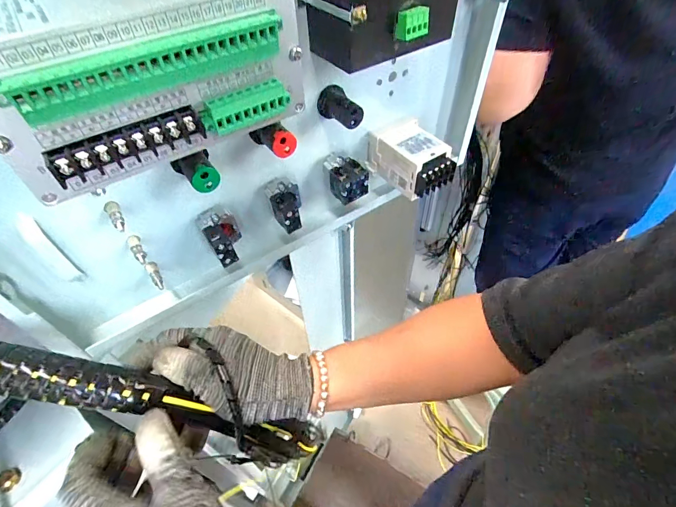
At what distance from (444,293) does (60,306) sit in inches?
69.06

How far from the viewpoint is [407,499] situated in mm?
1204

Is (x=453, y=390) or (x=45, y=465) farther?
(x=45, y=465)

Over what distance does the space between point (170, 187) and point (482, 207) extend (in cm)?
131.8

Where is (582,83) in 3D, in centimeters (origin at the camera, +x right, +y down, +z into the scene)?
(45.6, -31.7, 69.5)

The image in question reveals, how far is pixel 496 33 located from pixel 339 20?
20.6 cm

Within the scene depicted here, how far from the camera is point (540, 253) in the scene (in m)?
1.067

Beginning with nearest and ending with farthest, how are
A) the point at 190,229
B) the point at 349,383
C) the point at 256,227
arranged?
1. the point at 349,383
2. the point at 190,229
3. the point at 256,227

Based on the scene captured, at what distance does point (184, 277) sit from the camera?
14.04 inches

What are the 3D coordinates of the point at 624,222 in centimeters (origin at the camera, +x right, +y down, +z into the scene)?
(70.2, -7.7, 91.3)

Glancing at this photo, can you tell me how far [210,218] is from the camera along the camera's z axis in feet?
1.037

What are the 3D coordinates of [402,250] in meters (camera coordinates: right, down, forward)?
(0.248, -0.011, 1.427)

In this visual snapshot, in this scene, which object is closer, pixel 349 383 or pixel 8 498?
pixel 349 383

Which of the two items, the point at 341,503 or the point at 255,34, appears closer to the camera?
the point at 255,34

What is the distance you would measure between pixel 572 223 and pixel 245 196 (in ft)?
3.028

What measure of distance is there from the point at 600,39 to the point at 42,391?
2.810 ft

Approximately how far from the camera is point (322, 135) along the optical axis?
352mm

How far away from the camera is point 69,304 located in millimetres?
304

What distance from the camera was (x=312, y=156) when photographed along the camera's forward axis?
0.361 meters

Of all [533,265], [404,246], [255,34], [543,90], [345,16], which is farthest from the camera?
[404,246]

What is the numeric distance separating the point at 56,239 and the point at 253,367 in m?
0.168

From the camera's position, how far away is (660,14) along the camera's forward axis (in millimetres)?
595

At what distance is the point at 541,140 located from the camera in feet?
2.681
